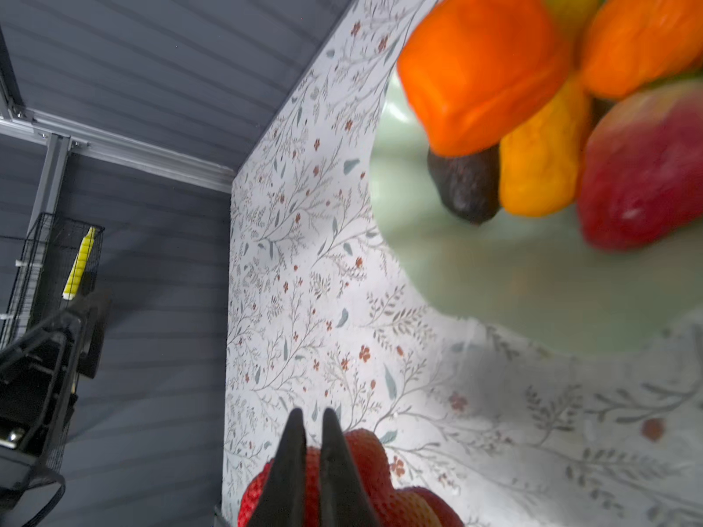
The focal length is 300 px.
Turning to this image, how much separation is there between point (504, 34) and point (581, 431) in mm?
198

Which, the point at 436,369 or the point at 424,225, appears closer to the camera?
the point at 424,225

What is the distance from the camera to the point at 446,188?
22.0 cm

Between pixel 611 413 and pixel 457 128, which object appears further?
pixel 611 413

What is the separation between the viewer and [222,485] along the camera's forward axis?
0.584 meters

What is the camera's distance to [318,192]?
424 millimetres

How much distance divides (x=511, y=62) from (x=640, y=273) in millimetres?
104

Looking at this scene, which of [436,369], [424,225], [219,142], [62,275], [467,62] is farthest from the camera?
[219,142]

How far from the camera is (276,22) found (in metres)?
0.453

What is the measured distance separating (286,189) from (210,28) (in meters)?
0.266

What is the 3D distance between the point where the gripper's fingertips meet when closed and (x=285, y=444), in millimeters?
20

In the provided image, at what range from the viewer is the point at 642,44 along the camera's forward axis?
14.8 cm

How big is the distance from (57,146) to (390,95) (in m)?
0.722

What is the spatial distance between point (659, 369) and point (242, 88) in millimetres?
651

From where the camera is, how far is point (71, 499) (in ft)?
1.545

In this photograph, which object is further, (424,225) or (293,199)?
(293,199)

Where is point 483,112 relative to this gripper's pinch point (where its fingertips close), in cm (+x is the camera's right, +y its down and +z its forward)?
(7.5, -11.7, 5.5)

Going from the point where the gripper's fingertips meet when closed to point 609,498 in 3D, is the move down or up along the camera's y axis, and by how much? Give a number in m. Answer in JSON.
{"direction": "down", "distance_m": 0.066}

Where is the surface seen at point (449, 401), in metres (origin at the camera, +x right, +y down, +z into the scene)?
(0.075, 0.101, 0.245)

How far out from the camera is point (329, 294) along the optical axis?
0.378 metres

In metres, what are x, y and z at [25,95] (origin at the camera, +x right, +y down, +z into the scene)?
(-0.629, -0.305, 0.488)

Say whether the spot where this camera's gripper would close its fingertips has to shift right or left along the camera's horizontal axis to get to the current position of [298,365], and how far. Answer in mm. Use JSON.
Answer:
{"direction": "left", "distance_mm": 64}

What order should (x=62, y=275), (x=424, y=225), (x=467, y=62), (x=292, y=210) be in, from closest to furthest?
1. (x=467, y=62)
2. (x=424, y=225)
3. (x=292, y=210)
4. (x=62, y=275)

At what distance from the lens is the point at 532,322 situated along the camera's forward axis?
0.155m

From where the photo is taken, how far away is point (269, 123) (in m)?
0.646

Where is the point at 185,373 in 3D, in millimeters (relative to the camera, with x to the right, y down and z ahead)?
(-376, 233, 629)

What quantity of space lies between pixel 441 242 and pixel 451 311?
0.171 feet
